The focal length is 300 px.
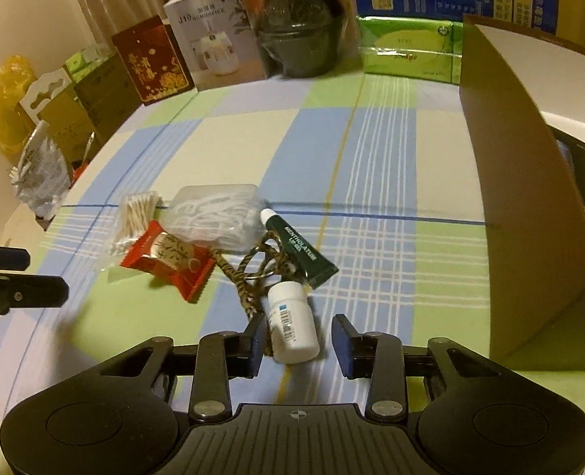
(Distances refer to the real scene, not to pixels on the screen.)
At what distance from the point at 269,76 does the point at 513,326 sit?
0.48 m

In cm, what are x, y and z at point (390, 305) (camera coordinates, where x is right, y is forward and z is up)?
(6.5, 19.0, -4.5)

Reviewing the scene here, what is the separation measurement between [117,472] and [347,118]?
35.8 centimetres

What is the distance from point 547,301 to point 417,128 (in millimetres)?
253

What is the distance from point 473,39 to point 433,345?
11.59 inches

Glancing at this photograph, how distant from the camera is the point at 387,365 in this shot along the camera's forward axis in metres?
0.07

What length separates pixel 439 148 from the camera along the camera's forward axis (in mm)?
271

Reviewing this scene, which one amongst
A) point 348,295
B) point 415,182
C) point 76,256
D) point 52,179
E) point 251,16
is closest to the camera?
point 348,295

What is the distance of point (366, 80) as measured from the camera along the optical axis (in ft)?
1.26

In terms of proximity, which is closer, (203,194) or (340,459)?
(340,459)

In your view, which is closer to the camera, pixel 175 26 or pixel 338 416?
pixel 338 416

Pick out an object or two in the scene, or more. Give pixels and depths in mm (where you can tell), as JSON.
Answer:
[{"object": "braided key cord", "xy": [246, 288]}, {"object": "white pill bottle", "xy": [293, 324], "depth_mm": 168}, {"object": "dark green tube", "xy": [301, 250], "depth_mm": 223}, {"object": "tall brown cardboard box", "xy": [513, 211], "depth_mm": 144}, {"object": "red snack packet", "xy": [169, 262], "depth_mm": 220}]

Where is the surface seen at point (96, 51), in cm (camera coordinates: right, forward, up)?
(-88.4, 96.3, 85.1)

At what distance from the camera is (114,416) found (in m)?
0.05

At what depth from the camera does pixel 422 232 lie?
0.22m

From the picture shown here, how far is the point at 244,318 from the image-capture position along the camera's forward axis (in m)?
0.21

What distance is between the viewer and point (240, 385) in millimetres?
176

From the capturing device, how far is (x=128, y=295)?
9.49 inches
